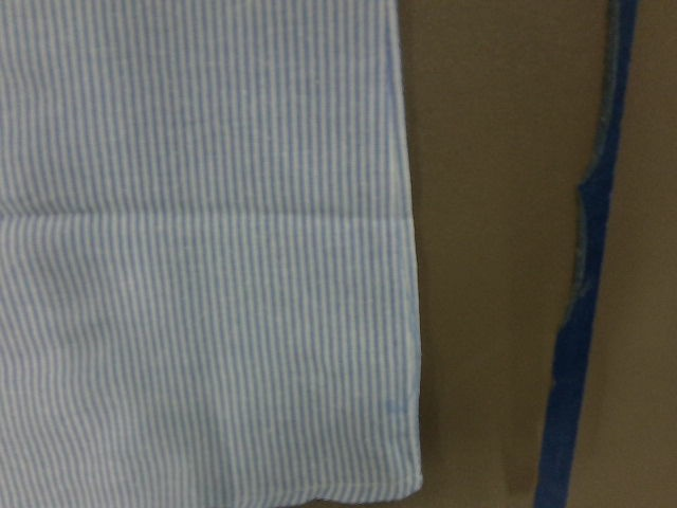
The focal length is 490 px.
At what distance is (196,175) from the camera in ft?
0.430

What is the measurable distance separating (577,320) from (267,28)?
0.115 m

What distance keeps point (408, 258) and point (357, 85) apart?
4.7cm

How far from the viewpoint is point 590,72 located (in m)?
0.125

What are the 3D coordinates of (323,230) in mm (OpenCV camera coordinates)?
(-5, -6, 133)

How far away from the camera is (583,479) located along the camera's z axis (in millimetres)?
148

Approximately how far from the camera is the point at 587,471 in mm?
147

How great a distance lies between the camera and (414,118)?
5.04 inches

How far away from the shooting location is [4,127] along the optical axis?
0.425 feet

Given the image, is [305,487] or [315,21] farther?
[305,487]

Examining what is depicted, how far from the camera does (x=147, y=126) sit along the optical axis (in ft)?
0.423

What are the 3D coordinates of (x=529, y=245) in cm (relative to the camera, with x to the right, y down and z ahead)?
(5.2, -0.2, 13.4)

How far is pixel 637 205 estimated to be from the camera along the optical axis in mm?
131

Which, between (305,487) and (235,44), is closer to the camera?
(235,44)

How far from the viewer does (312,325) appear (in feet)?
0.451

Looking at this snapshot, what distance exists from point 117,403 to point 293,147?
0.298ft

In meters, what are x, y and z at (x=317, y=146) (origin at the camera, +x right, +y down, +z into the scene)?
(-0.006, -0.028, 0.129)

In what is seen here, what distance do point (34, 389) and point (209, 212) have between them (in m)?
0.076

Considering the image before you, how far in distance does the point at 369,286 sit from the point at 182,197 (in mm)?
56

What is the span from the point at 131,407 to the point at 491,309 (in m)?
0.108
